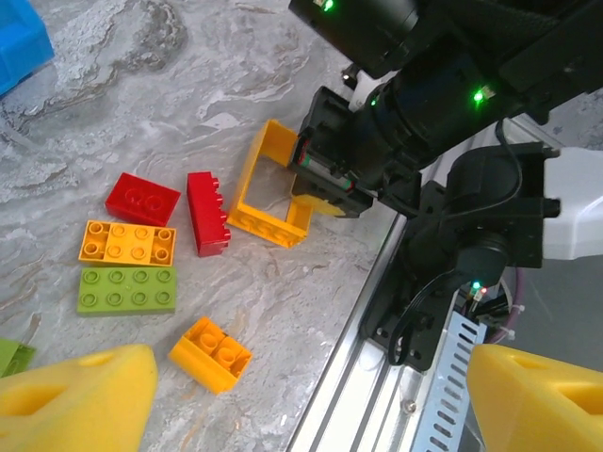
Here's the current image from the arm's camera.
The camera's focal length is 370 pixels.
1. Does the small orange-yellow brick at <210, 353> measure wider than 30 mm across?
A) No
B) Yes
B
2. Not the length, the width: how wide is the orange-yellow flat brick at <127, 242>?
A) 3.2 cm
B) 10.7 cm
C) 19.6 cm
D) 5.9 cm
A
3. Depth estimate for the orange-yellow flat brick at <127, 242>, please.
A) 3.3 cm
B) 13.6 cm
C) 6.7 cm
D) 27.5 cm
D
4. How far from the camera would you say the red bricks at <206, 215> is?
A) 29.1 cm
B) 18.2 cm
A
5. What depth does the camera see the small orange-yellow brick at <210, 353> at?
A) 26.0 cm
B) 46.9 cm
A
